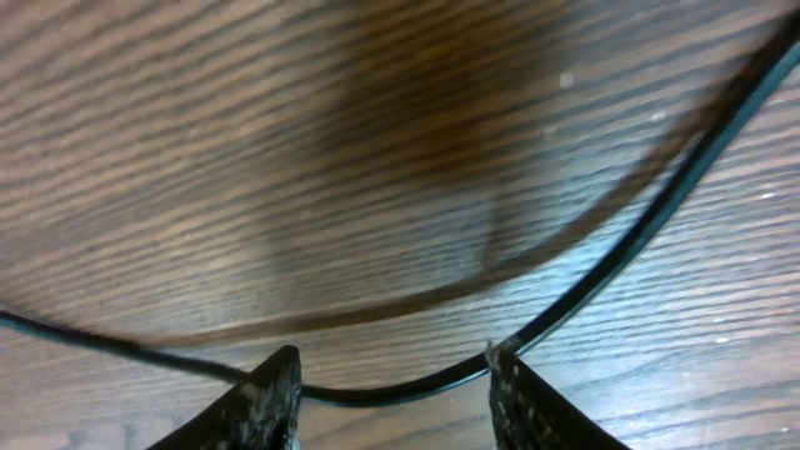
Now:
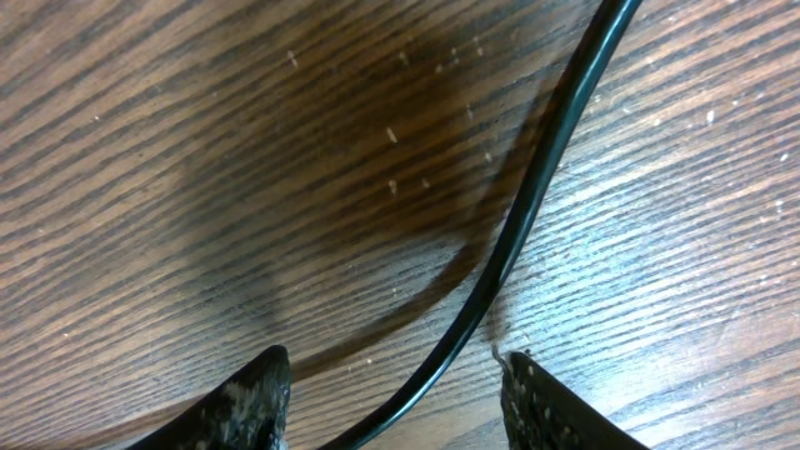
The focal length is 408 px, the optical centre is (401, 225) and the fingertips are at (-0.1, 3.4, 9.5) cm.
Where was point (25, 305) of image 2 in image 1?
[159, 203]
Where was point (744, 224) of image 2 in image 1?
out of view
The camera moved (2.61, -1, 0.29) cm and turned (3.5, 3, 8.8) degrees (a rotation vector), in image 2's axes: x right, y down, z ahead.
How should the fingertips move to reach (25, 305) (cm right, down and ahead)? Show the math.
Match in image 1: (159, 203)
Lens distortion: small
Without the rotation = (159, 203) rotated by (-3.5, -3, -8.8) degrees = (130, 268)
Disparity in x = 130 - 25 = 105 px
Pixels from centre = 130 - 401 = -271 px
Depth = (focal length * move right - pixels from centre * move ahead) / disparity = (408 * 2.61 - (-271) * 0.29) / 105 = (1064.88 - (-78.59)) / 105 = 1143.47 / 105 = 10.9 cm
Right of the camera ≈ -10.2 cm
Down from the camera ≈ 2.2 cm
From the fingertips = (right, down, depth) - fingertips = (-10.2, 2.2, 10.9) - (-0.1, 3.4, 9.5) = (-10.1, -1.2, 1.4) cm
Between the fingers? no
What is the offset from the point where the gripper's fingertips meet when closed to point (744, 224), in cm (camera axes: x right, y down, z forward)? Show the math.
Match in image 1: out of view, so can't triangulate
Estimated depth ≈ 8.5 cm
Right of the camera = (x - centre x) * depth / focal length = (744 - 401) * 8.5 / 408 = 7.1 cm
Down from the camera = (y - centre y) * depth / focal length = (224 - 225) * 8.5 / 408 = 0.0 cm
From the fingertips = (right, down, depth) - fingertips = (7.1, 0.0, 8.5) - (-0.1, 3.4, 9.5) = (7.2, -3.4, -1.0) cm
Between the fingers? no
